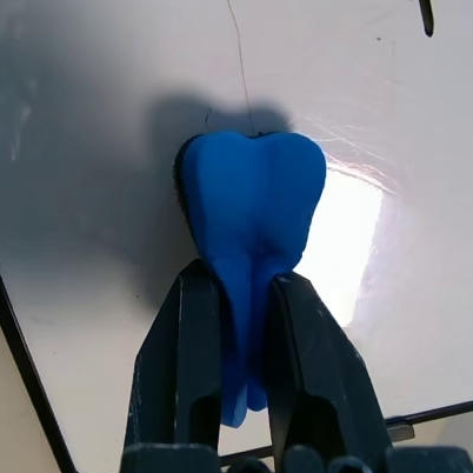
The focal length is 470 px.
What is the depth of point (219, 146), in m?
0.105
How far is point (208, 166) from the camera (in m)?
0.105
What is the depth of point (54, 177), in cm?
12.0
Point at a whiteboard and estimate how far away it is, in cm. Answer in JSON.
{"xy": [426, 227], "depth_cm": 14.8}
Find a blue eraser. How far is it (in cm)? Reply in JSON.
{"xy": [248, 191], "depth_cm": 10.9}
